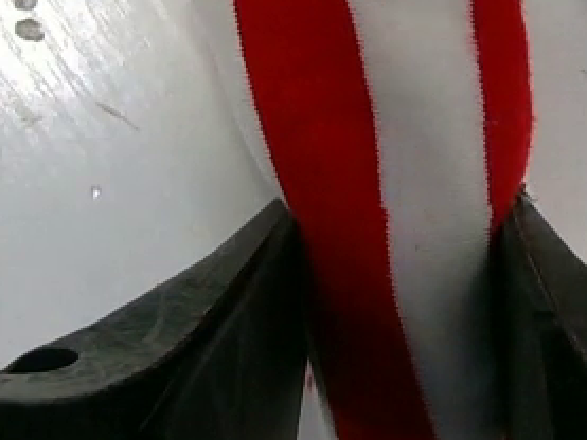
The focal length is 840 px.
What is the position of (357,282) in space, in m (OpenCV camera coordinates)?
(0.009, 0.009, 0.120)

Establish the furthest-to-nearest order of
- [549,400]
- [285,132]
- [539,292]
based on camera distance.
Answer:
[285,132], [539,292], [549,400]

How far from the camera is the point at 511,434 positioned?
0.114 m

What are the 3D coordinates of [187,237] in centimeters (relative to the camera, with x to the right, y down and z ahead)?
(-1.9, 0.3, 15.9)

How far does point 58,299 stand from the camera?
160 millimetres

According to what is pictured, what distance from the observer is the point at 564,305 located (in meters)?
0.088

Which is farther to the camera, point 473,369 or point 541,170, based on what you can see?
point 541,170

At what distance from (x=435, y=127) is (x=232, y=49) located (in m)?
0.030

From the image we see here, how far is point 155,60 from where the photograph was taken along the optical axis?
151 millimetres

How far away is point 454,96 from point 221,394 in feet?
0.155

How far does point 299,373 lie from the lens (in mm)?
131

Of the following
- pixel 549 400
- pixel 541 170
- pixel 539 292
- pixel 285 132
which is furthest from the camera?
pixel 541 170

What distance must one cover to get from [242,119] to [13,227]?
56mm

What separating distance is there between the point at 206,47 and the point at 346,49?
0.163 ft

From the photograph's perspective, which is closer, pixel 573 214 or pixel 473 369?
pixel 473 369

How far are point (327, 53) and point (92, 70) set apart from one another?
59 mm

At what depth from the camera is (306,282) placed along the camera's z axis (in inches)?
5.12

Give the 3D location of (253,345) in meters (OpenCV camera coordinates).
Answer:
(-0.004, 0.014, 0.102)

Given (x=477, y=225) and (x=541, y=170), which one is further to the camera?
(x=541, y=170)

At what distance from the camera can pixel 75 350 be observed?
8.6 centimetres

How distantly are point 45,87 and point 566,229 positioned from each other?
0.100 meters

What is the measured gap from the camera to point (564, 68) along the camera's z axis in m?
0.153

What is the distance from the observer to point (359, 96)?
10.8cm
